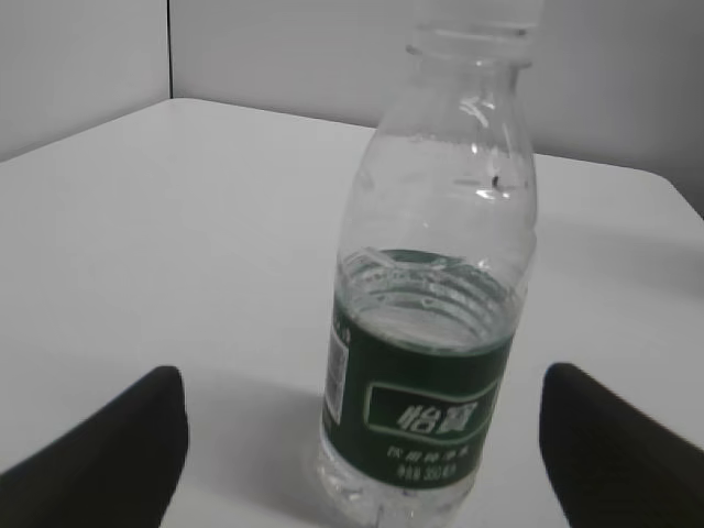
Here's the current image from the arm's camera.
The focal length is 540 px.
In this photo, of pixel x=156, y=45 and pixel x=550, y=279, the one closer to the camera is pixel x=550, y=279.
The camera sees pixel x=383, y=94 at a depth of 27.0 inches.
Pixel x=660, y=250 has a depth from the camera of 18.6 inches.
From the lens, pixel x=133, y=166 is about 18.3 inches away.
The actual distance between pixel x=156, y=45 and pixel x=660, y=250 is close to 24.5 inches.
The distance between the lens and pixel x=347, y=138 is 24.9 inches.
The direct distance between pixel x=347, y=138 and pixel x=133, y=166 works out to 10.0 inches.
